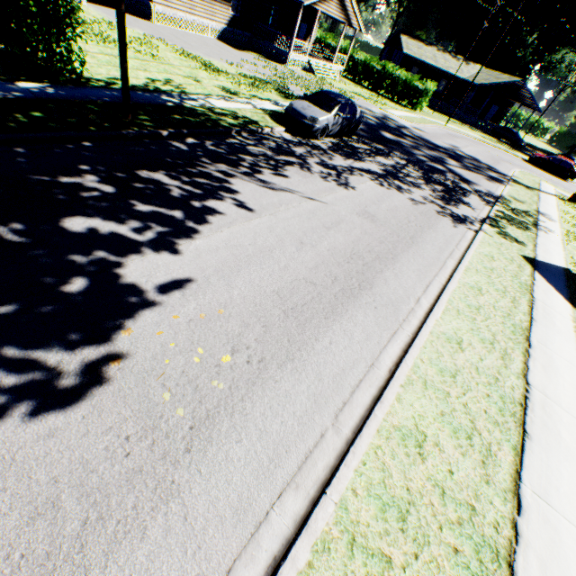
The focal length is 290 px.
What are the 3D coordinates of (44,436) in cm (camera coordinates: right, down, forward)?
(-245, 149, 290)

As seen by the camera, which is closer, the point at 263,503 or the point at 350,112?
the point at 263,503

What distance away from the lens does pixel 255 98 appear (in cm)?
1459

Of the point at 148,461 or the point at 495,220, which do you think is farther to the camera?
the point at 495,220

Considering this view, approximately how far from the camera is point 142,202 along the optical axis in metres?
6.04

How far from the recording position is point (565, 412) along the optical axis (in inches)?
211

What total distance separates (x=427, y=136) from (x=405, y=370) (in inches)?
981

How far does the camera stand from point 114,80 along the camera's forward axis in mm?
10562

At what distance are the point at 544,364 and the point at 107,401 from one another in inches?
322

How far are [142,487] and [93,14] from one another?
82.8 ft

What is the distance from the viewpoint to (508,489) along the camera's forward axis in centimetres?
394

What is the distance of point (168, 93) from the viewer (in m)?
11.1

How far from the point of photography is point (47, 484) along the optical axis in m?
2.67

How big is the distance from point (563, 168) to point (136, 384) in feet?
143

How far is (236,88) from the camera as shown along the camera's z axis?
15.3 meters

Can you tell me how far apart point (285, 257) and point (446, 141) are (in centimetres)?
2591

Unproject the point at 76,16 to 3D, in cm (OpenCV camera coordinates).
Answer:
(-588, -752, 798)

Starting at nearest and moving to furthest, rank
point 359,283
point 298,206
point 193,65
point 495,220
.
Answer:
point 359,283 < point 298,206 < point 495,220 < point 193,65

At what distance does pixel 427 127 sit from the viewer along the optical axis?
2764 centimetres

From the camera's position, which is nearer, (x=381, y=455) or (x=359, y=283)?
(x=381, y=455)

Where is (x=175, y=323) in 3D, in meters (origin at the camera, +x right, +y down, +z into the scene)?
(-1.67, 0.53, 4.26)

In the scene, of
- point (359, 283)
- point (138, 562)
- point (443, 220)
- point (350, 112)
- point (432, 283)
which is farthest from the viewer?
point (350, 112)

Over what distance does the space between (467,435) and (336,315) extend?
8.89ft
